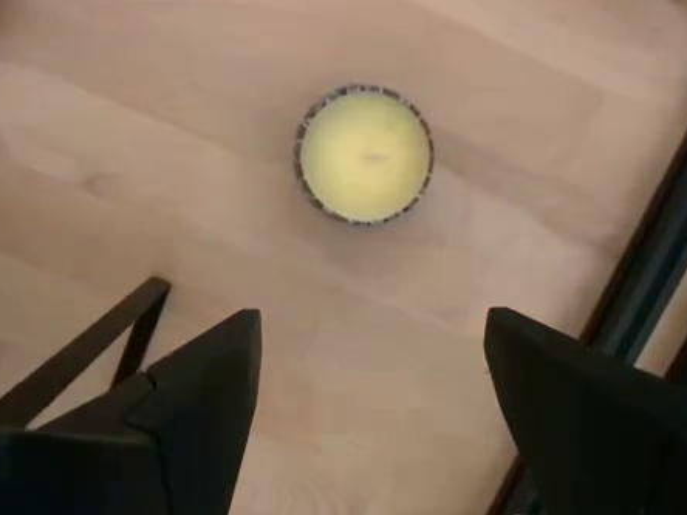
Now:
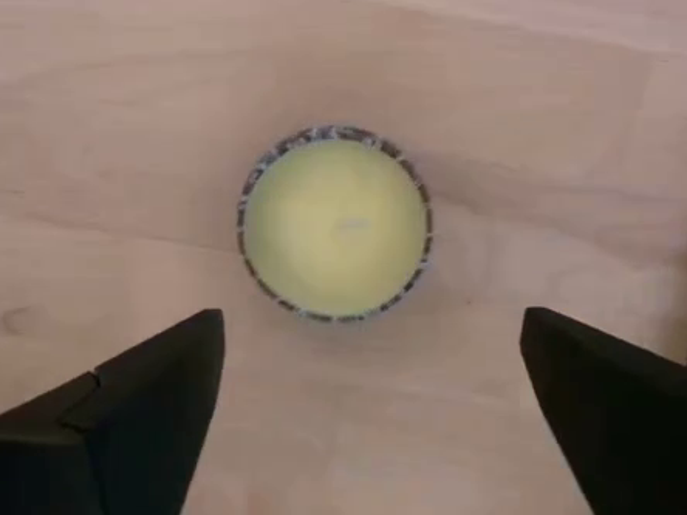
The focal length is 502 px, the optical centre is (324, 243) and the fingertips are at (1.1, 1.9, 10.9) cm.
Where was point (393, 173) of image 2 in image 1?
[414, 127]
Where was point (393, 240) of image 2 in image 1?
[402, 173]
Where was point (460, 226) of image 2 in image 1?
[447, 184]
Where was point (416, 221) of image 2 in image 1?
[422, 163]
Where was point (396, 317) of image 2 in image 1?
[386, 240]
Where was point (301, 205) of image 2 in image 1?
[345, 133]
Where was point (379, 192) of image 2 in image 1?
[401, 137]
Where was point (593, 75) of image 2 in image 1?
[561, 96]
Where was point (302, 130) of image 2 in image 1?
[357, 83]
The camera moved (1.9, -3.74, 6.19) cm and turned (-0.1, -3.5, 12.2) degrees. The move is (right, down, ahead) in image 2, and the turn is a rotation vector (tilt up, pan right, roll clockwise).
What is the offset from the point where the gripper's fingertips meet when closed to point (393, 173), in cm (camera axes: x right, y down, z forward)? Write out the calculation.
Match in image 1: (414, 127)
Lens distortion: small
Without the rotation = (414, 127) rotated by (0.1, 3.5, -12.2) degrees = (419, 105)
Disparity in y = 105 − 173 = -68 px
Pixels from centre = 105 − 243 = -138 px
Depth = (focal length × move down − pixels from centre × move ahead) ÷ disparity = (502 × (-3.74) − (-138) × 6.19) ÷ (-68) = (-1877.48 − (-854.22)) ÷ (-68) = -1023.26 ÷ (-68) = 15.0 cm
Right of the camera = (x − centre x) × depth ÷ focal length = (393 − 324) × 15.0 ÷ 502 = 2.1 cm
Down from the camera = (y − centre y) × depth ÷ focal length = (173 − 243) × 15.0 ÷ 502 = -2.1 cm
From the fingertips = (right, down, depth) − fingertips = (2.1, -2.1, 15.0) − (1.1, 1.9, 10.9) = (1.0, -4.0, 4.1) cm
Between the fingers? no
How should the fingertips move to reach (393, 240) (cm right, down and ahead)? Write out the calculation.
Match in image 1: (402, 173)
Lens distortion: small
Without the rotation = (402, 173) rotated by (0.1, 3.5, -12.2) degrees = (417, 153)
Disparity in y = 153 − 240 = -87 px
Pixels from centre = 153 − 243 = -90 px
Depth = (focal length × move down − pixels from centre × move ahead) ÷ disparity = (502 × (-3.74) − (-90) × 6.19) ÷ (-87) = (-1877.48 − (-557.1)) ÷ (-87) = -1320.38 ÷ (-87) = 15.2 cm
Right of the camera = (x − centre x) × depth ÷ focal length = (393 − 324) × 15.2 ÷ 502 = 2.1 cm
Down from the camera = (y − centre y) × depth ÷ focal length = (240 − 243) × 15.2 ÷ 502 = -0.1 cm
From the fingertips = (right, down, depth) − fingertips = (2.1, -0.1, 15.2) − (1.1, 1.9, 10.9) = (1.0, -2.0, 4.3) cm
Between the fingers? no
